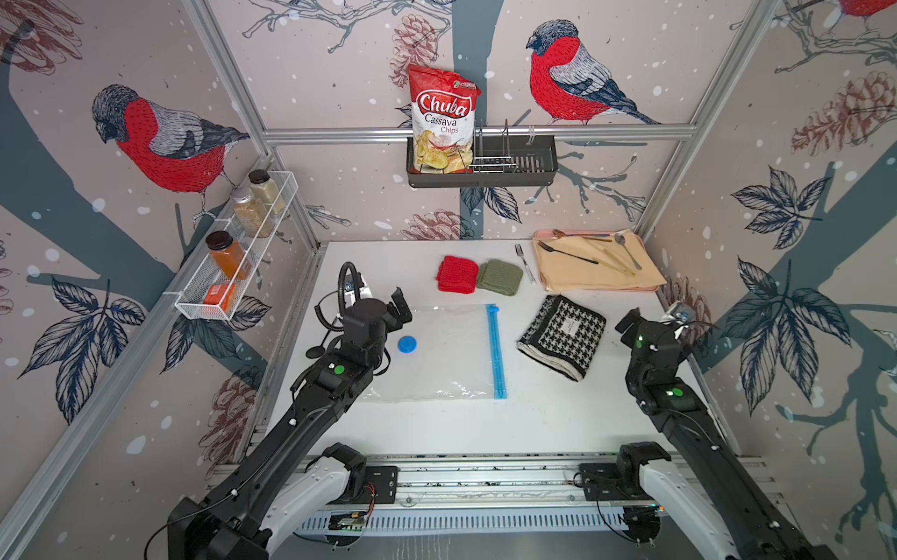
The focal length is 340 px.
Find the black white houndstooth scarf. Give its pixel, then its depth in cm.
(560, 338), 94.4 cm
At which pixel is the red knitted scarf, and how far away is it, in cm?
(458, 275), 108.6 cm
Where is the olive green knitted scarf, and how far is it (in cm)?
(504, 277), 107.8 cm
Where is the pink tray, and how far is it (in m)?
(539, 234), 1.250 m
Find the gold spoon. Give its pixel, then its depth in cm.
(558, 233), 124.7 cm
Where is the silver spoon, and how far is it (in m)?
(620, 238), 1.229 m
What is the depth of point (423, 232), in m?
1.265
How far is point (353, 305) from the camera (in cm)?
57.4
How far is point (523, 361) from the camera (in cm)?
93.9
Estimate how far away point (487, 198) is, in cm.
117.8
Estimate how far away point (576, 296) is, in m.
1.085
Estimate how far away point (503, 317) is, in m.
1.032
